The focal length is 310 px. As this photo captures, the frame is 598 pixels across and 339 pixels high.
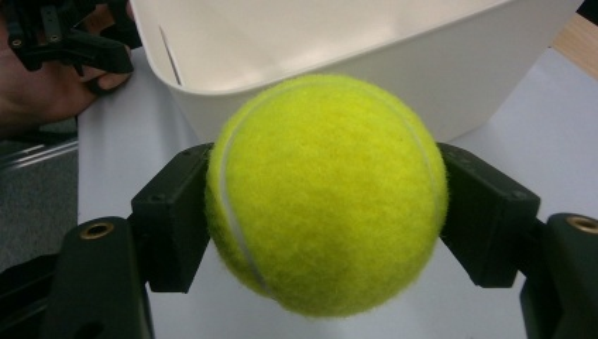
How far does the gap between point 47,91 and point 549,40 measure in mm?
403

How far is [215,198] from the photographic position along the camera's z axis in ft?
0.267

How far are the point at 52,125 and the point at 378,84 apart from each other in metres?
1.486

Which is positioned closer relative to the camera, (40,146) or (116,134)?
(116,134)

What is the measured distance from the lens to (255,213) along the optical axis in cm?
7.4

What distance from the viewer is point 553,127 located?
279mm

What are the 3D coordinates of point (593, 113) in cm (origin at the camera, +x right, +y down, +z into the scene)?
(27.4, -5.2, 28.4)

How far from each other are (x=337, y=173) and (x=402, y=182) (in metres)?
0.017

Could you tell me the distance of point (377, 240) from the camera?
0.240ft

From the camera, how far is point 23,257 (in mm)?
926

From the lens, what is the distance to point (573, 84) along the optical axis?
0.305m

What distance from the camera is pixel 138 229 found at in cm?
7.0

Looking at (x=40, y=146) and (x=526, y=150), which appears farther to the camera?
(x=40, y=146)

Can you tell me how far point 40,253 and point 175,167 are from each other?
1.163 metres

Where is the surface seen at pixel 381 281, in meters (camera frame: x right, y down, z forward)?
(0.021, 0.028, 0.076)

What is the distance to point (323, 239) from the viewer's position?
0.071 m

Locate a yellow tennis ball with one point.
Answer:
(327,194)

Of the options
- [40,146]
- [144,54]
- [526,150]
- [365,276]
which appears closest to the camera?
[365,276]

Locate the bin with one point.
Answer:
(339, 48)
